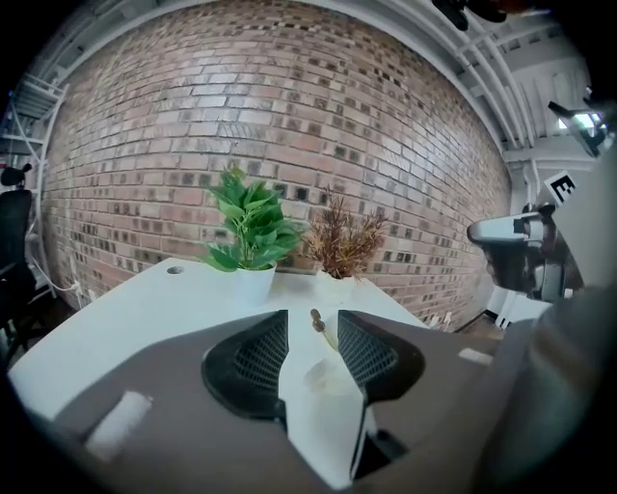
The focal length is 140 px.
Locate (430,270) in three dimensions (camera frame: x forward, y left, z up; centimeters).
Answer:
(71.6, -70.5, -15.6)

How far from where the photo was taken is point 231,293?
0.336m

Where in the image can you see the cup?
(324, 374)

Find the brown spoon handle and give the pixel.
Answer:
[315, 321]

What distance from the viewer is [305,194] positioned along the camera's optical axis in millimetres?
483

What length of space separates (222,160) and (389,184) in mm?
642

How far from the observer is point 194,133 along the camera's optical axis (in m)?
0.349

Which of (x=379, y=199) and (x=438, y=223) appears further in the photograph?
(x=438, y=223)

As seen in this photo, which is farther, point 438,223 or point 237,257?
point 438,223

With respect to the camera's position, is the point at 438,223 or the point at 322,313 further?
the point at 438,223

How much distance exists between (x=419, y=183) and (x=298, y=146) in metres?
0.586

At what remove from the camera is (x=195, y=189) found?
1.303 feet

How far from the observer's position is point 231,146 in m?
0.394

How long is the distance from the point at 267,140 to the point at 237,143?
101 mm

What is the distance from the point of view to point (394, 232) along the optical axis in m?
0.597

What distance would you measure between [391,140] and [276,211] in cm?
60.9

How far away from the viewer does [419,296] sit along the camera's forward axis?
74.0 cm

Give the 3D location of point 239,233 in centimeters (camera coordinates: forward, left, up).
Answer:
(30.0, 15.7, 2.3)

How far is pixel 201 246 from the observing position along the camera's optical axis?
0.441 meters
